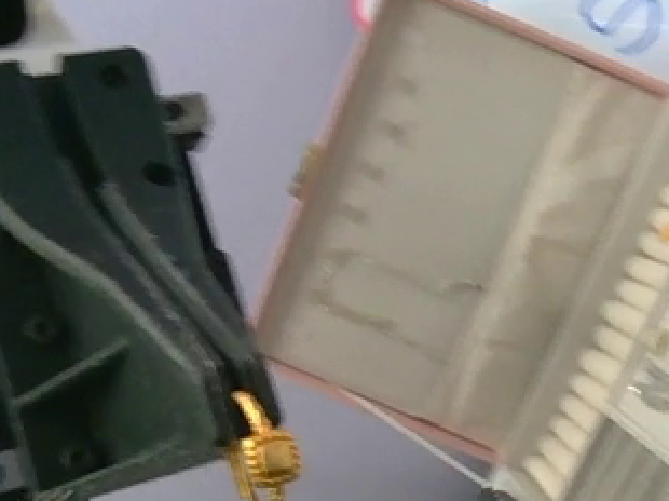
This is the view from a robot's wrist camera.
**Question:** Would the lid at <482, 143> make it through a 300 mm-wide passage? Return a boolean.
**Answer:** True

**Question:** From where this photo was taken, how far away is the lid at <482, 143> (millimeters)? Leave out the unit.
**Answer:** 523

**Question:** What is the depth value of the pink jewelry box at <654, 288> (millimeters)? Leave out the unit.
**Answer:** 483

